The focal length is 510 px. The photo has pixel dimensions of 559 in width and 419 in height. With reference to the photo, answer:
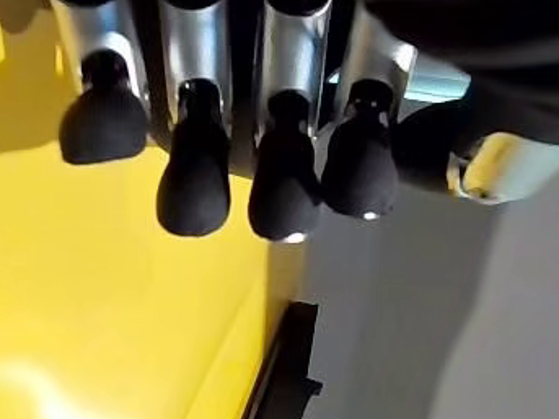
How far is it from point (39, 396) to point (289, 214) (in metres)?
0.108

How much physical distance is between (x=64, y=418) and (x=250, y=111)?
12.6 cm

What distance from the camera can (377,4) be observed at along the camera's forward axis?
74 mm

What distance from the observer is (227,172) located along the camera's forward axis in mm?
112

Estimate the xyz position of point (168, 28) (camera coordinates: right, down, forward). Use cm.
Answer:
(-2.3, -3.7, 10.2)

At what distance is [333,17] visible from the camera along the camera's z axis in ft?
0.363

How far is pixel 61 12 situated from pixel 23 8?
0.031 metres

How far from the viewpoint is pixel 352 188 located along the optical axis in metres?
0.110

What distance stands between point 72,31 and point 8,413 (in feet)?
0.363

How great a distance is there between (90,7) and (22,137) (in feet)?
0.160

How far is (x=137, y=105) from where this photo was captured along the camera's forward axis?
108 mm

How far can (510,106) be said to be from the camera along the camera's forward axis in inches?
3.60

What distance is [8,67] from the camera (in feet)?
0.388

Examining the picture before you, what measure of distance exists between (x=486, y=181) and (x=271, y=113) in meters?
0.048

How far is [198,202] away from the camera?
0.349 feet

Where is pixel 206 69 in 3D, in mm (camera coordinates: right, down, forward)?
(-16, -31, 110)

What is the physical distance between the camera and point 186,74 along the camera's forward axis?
0.361 ft

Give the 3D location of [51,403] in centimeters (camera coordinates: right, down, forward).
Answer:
(-7.4, 6.3, 16.2)
